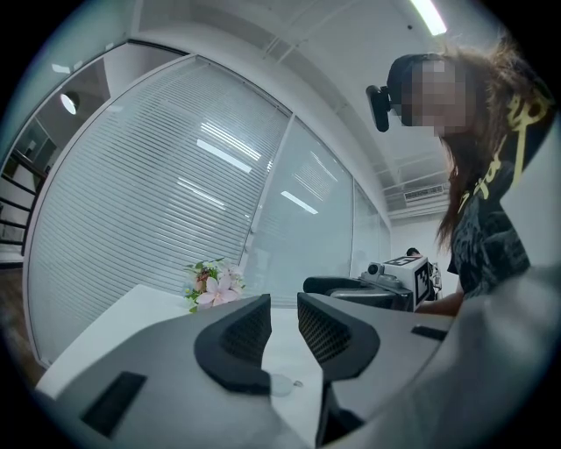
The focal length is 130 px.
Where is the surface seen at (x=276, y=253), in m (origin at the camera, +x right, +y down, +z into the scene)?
(-0.026, 0.164, 0.752)

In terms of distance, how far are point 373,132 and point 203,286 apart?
8.927 ft

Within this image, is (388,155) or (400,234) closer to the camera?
(388,155)

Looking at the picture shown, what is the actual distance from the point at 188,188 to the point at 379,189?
121.73 inches

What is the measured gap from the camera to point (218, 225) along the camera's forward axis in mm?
605

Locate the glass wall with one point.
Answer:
[219, 157]

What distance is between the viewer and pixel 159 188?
463 mm

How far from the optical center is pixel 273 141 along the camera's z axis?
0.882 m

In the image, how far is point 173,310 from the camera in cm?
32.0

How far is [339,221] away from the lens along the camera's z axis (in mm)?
1194

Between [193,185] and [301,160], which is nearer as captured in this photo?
[193,185]

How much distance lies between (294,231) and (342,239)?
1.922ft

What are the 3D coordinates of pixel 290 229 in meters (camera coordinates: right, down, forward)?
(0.060, 0.025, 0.837)

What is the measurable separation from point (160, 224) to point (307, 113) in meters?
1.580

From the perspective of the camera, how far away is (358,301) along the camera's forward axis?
4.86 inches

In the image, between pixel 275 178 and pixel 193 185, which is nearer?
pixel 193 185

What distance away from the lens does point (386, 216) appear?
2400 millimetres

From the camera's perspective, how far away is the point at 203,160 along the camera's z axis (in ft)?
1.962
